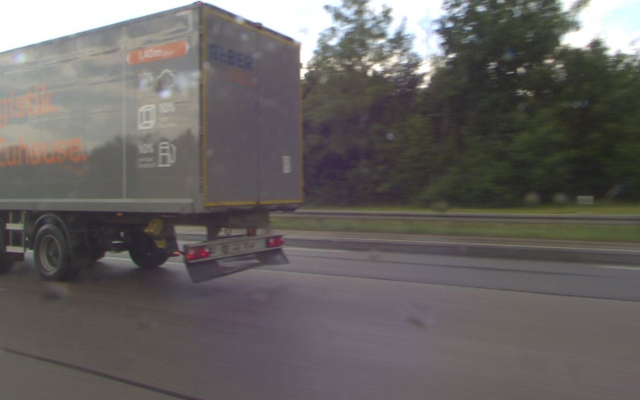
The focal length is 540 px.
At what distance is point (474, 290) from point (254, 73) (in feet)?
14.9

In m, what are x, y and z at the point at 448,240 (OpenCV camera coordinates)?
(4.74, 1.40, 19.98)

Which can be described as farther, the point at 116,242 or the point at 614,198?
the point at 614,198

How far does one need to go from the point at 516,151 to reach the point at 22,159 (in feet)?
81.2

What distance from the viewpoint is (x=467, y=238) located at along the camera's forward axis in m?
18.4

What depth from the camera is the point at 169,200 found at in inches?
305

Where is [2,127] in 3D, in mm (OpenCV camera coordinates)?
(-5868, -1284, 9986)

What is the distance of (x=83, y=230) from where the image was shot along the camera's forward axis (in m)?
8.63

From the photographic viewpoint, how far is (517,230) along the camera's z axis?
62.3 ft

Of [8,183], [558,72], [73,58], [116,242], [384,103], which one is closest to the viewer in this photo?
[116,242]

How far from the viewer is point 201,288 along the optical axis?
855cm

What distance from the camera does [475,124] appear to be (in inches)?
1196

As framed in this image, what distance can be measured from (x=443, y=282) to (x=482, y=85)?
85.4ft

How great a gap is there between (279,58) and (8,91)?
5.76 metres

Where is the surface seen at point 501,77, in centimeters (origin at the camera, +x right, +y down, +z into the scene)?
(1050, -687, 3135)

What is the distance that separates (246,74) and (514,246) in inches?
565

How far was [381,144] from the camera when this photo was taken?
32.3 m

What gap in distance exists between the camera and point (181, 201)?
7.62 m

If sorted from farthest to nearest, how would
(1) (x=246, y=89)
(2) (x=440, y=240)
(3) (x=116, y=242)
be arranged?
(2) (x=440, y=240) > (3) (x=116, y=242) > (1) (x=246, y=89)

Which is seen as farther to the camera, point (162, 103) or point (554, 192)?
point (554, 192)

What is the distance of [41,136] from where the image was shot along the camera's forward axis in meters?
9.49

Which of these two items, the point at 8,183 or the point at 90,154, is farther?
the point at 8,183

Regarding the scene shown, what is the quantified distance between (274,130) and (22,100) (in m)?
5.35
